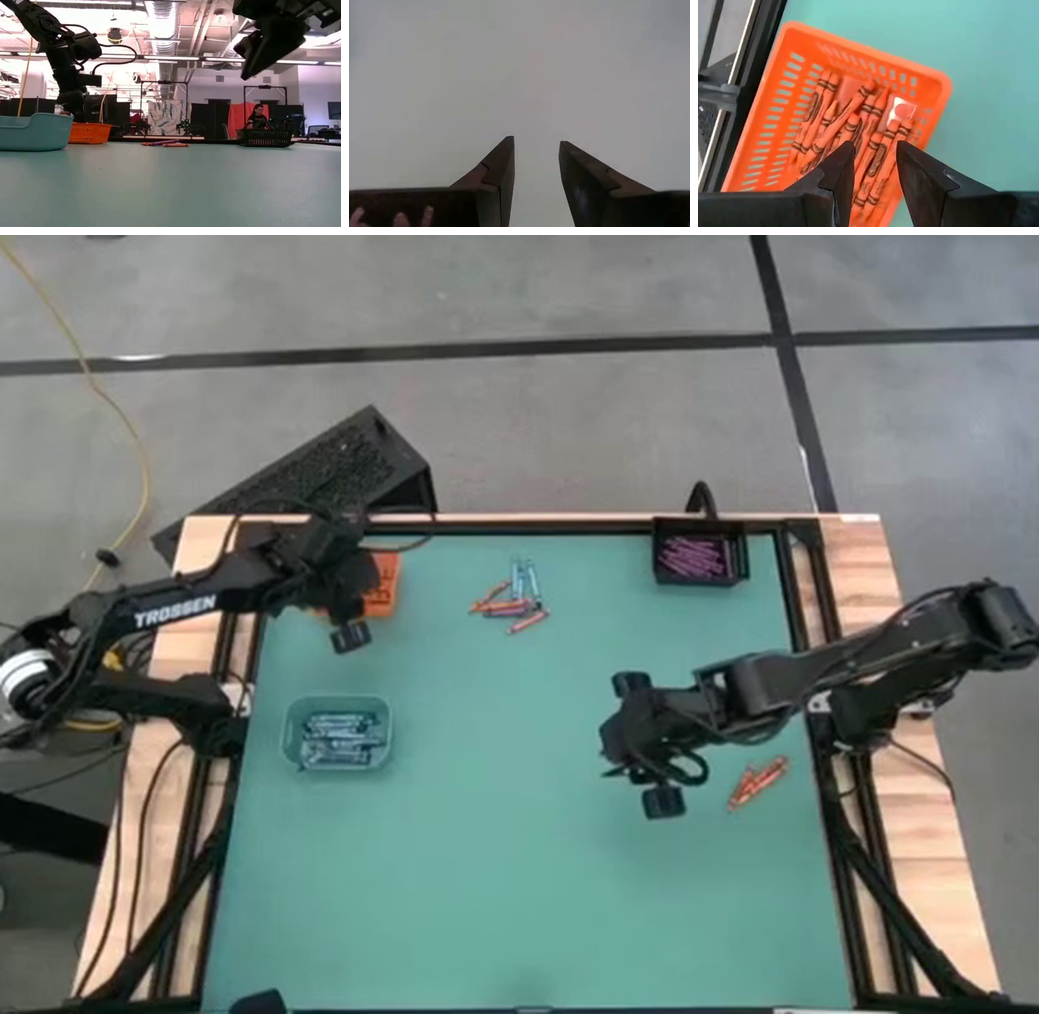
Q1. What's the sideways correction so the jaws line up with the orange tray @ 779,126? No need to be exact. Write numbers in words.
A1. seventy millimetres left

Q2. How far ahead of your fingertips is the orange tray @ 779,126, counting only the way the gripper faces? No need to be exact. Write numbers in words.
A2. forty-eight millimetres

